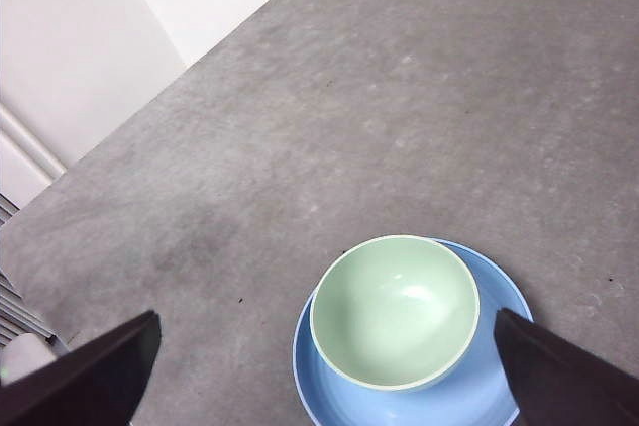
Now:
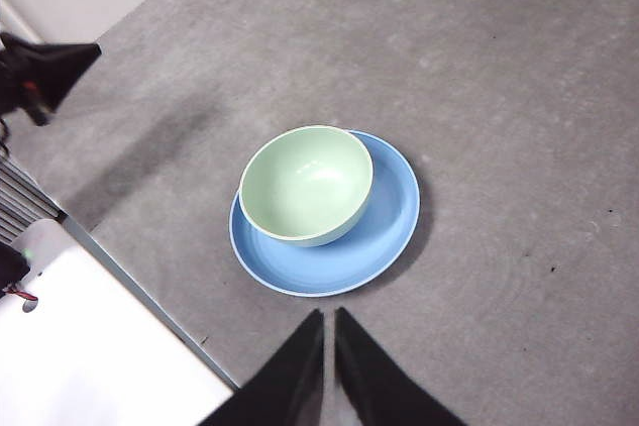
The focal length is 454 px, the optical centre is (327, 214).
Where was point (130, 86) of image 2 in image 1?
[119, 191]
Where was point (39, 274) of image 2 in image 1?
hidden
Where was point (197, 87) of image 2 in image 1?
[181, 187]
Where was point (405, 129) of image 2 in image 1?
[385, 210]
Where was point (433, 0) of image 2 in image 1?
[405, 84]
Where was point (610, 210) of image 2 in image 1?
[610, 279]
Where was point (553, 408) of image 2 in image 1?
out of view
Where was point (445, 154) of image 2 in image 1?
[427, 232]
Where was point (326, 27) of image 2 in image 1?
[305, 119]
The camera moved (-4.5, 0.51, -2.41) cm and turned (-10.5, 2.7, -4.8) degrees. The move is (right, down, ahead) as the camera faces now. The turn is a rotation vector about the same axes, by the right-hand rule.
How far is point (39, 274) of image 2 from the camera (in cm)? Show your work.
Same point in image 1: hidden, so can't triangulate
Depth by eye ≈ 53.2 cm
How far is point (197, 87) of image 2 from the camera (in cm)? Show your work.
Same point in image 1: (181, 187)
Lens distortion: small
With the camera's turn undone = (181, 187) rotated by (10.5, -2.7, 4.8) degrees = (159, 87)
Parallax in x = 159 - 197 = -38 px
Pixels from centre = 159 - 327 = -168 px
Depth = (focal length * move right - pixels from centre * move ahead) / parallax = (454 * (-4.5) - (-168) * (-2.41)) / (-38) = (-2043 - 404.88) / (-38) = -2447.88 / (-38) = 64.4 cm
